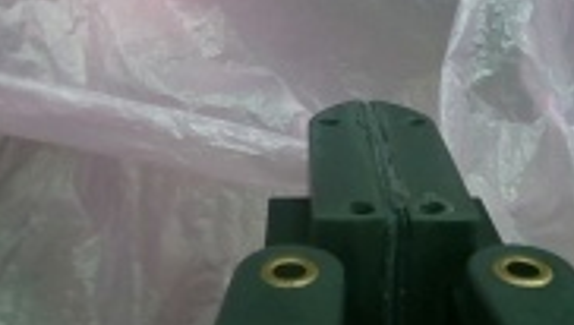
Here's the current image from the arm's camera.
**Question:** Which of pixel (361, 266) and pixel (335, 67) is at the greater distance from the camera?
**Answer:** Pixel (335, 67)

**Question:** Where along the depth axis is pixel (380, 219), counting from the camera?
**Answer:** About 8.0 centimetres

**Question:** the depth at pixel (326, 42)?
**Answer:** About 17.9 centimetres

